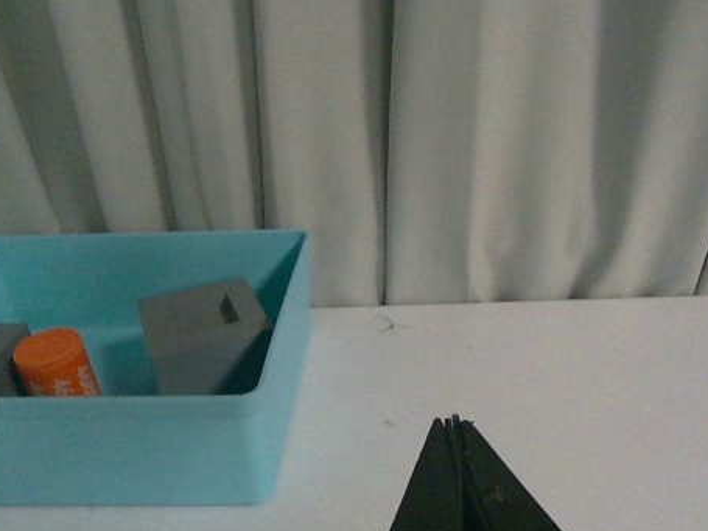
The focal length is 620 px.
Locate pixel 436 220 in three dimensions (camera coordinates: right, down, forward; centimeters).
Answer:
(7.8, -4.2, 58.6)

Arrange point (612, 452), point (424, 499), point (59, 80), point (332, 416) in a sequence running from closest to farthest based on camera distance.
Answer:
point (424, 499), point (612, 452), point (332, 416), point (59, 80)

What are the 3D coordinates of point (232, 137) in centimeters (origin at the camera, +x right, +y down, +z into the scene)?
(-10.6, -11.1, 55.2)

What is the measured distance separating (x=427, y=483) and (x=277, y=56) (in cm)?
47.8

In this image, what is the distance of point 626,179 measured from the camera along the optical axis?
573 millimetres

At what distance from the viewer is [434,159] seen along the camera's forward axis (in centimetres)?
54.8

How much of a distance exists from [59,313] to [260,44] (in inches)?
13.21

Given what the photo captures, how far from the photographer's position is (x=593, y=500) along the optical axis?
0.412m

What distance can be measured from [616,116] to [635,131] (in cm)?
2.2

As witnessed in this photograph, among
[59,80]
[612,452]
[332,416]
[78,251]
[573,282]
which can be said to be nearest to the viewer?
[612,452]

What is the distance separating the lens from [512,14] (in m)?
0.494

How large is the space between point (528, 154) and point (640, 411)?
0.244 m

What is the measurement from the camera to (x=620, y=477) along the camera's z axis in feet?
1.407

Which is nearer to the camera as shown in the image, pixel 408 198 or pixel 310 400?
pixel 310 400

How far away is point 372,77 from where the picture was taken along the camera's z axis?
20.93 inches

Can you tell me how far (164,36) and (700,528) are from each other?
0.533m

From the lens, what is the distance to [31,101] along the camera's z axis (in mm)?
563

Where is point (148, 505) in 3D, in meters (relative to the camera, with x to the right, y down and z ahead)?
(-0.144, 0.168, 0.430)

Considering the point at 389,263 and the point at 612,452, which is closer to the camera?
the point at 612,452

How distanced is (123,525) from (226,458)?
0.309 feet

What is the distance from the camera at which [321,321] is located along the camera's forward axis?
2.049ft

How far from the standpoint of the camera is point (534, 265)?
0.627 metres
